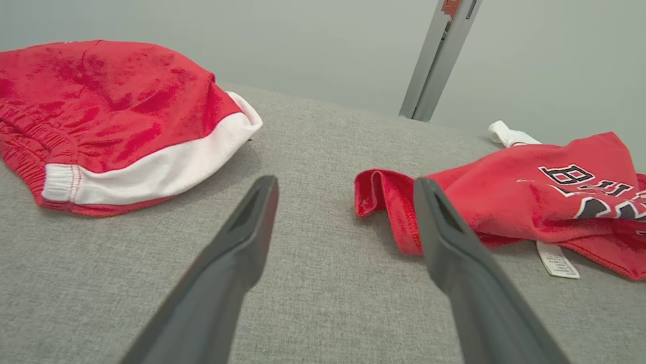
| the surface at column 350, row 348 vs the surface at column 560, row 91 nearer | the surface at column 350, row 348 |
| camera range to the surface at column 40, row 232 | 0.20 meters |
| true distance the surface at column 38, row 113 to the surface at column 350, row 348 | 0.29 meters |
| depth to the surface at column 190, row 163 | 0.23 meters |
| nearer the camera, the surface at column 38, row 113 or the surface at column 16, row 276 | the surface at column 16, row 276 |
